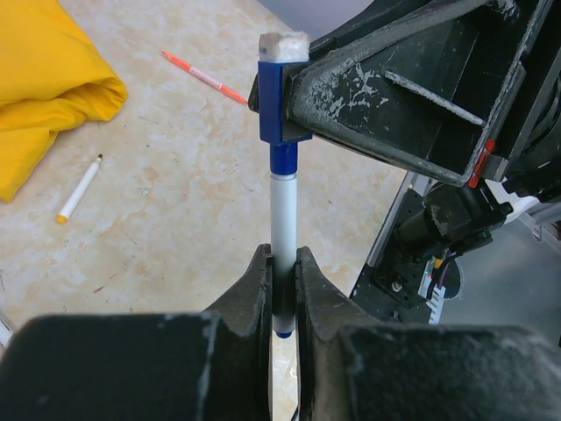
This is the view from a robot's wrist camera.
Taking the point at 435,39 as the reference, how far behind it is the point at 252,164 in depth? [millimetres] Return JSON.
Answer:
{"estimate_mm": 344}
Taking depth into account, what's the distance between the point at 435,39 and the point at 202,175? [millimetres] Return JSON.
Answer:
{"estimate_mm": 339}
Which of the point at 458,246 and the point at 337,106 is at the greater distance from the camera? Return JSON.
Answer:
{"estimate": "point at 458,246"}
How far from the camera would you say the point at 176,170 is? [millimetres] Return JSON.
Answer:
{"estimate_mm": 404}
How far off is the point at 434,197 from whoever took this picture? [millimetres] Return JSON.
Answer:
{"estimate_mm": 413}
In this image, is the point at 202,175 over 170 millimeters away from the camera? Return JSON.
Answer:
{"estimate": true}
